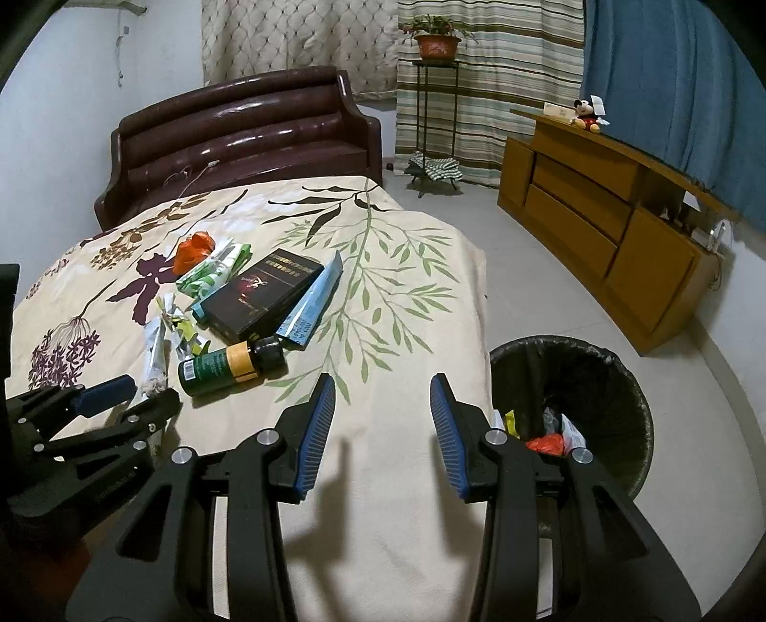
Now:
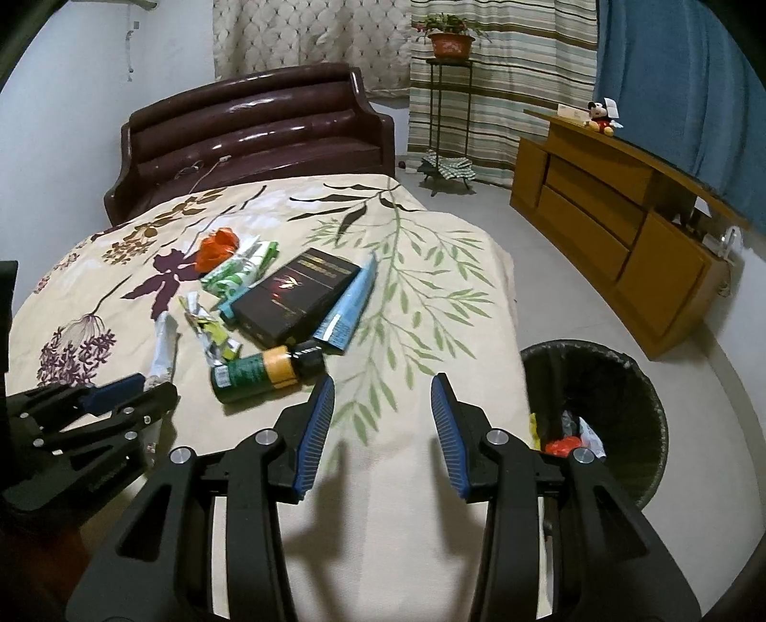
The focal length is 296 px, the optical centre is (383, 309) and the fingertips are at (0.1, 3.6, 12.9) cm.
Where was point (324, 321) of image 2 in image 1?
[287, 318]
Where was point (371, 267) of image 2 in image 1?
[334, 265]
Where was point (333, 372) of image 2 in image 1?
[292, 367]
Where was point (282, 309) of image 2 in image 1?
[247, 307]
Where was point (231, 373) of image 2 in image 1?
[197, 367]
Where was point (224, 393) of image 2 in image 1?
[191, 386]
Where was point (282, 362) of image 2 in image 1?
[243, 357]
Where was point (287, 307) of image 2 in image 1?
[251, 306]
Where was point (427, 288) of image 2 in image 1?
[390, 284]
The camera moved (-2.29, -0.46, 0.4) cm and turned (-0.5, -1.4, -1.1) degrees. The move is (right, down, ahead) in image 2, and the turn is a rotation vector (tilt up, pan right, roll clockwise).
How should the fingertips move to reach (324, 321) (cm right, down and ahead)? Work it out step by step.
Same point in image 1: (287, 318)
Lens distortion: too large to triangulate
Estimated depth ≈ 19.5 cm
Right of the camera = (x − centre x) × depth / focal length = (324 − 383) × 19.5 / 296 = -3.9 cm
Down from the camera = (y − centre y) × depth / focal length = (321 − 309) × 19.5 / 296 = 0.8 cm
From the fingertips = (right, down, depth) − fingertips = (-3.9, 0.8, 19.5) − (0.1, 3.6, 12.9) = (-4.0, -2.8, 6.6) cm
Between the fingers? no
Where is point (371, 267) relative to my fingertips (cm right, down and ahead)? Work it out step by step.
Same point in image 1: (334, 265)
Lens distortion: small
Without the rotation = (334, 265) rotated by (0.5, 1.4, 1.1) degrees = (342, 262)
Parallax in x = 342 − 371 = -29 px
Pixels from centre = 342 − 383 = -41 px
Depth = (focal length × move right − pixels from centre × move ahead) / parallax = (296 × (-2.29) − (-41) × 0.4) / (-29) = (-677.84 − (-16.4)) / (-29) = -661.44 / (-29) = 22.8 cm
Right of the camera = (x − centre x) × depth / focal length = (371 − 383) × 22.8 / 296 = -0.9 cm
Down from the camera = (y − centre y) × depth / focal length = (267 − 309) × 22.8 / 296 = -3.2 cm
From the fingertips = (right, down, depth) − fingertips = (-0.9, -3.2, 22.8) − (0.1, 3.6, 12.9) = (-1.0, -6.8, 9.9) cm
Between the fingers? no
